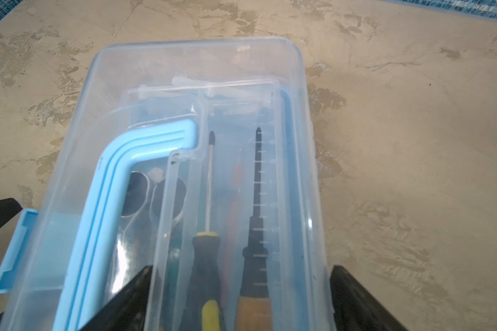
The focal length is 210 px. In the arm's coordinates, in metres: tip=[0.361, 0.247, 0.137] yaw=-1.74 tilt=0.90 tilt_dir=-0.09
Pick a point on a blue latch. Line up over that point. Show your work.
Blue latch: at (10, 264)
Where the gripper would land: (255, 272)
Error right in the image ≈ -0.147 m
Error up in the image ≈ 0.007 m
Image right, in the arm's axes = (cos(yaw), sin(yaw)) = (cos(-1.74), sin(-1.74)) = (-0.168, -0.986)
Image up, in the arm's axes = (-sin(yaw), cos(yaw)) = (0.986, -0.168)
Move = error right · image right + error up · image up = -0.147 · (-0.168, -0.986) + 0.007 · (0.986, -0.168) = (0.032, 0.144) m
Goal = tip + move = (0.361, 0.247) + (0.032, 0.144) = (0.393, 0.391) m
Distance to move = √(0.032² + 0.144²) = 0.148 m
Lined up before the move (within 0.02 m)? 0.148 ≥ 0.02, so no
